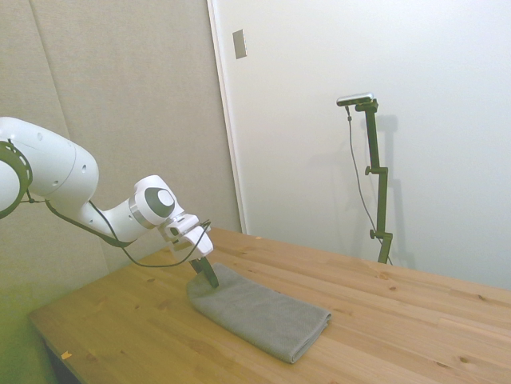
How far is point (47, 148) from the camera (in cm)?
50.0
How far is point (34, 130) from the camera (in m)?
0.493
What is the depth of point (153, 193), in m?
0.752
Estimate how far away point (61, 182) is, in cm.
52.8
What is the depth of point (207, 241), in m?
0.805
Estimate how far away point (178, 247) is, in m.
0.895
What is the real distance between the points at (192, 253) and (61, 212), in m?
0.328
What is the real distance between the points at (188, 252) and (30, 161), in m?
0.455
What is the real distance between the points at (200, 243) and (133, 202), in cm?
18.8
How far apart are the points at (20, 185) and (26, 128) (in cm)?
11.7
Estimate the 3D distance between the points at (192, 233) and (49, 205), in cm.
31.3
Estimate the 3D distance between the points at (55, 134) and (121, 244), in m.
0.327
